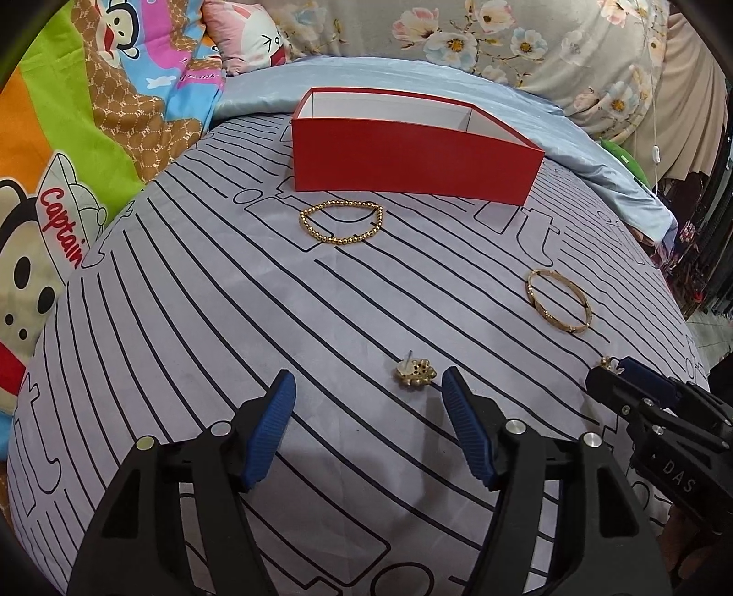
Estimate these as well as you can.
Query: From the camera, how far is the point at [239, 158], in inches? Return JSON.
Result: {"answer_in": 10.3}
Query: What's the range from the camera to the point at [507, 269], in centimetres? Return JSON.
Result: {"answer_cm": 18.6}
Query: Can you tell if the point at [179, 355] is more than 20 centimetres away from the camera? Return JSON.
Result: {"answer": false}
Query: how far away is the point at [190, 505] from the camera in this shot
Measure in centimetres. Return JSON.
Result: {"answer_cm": 7.8}
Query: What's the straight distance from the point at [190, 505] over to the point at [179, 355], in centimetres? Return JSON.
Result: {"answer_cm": 7.7}
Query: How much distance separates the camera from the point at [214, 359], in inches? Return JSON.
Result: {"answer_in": 4.9}
